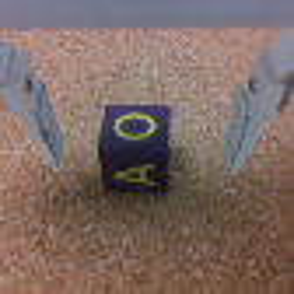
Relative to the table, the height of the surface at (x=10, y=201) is 0 in.
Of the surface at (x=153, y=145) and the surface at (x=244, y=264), the surface at (x=244, y=264) is lower.
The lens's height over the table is 7 in.
